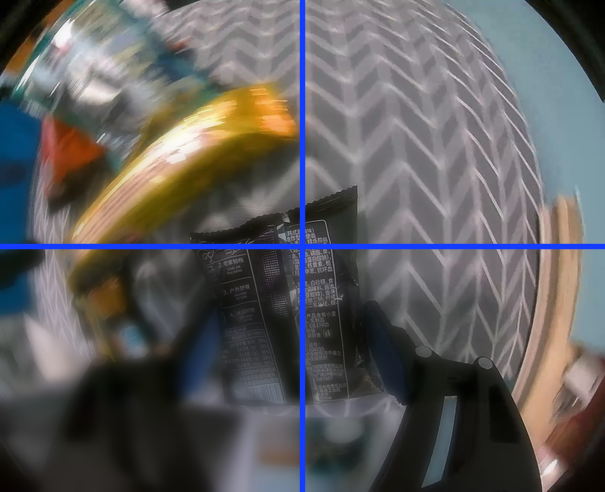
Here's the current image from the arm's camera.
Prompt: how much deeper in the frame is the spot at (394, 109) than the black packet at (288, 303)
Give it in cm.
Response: The gap is 2.0 cm.

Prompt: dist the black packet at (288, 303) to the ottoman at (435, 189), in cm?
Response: ~11.0 cm

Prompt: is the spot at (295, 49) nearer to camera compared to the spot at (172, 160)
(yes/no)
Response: no

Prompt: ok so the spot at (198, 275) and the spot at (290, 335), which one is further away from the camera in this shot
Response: I think the spot at (198, 275).

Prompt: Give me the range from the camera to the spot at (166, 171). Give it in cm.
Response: 10.3 cm or so.

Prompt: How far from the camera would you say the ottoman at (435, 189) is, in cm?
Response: The ottoman at (435, 189) sits about 12.1 cm away.

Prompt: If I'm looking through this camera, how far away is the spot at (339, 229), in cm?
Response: Roughly 10.1 cm from the viewpoint.

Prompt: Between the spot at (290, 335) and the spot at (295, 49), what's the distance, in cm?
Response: Around 18.7 cm, point to point.

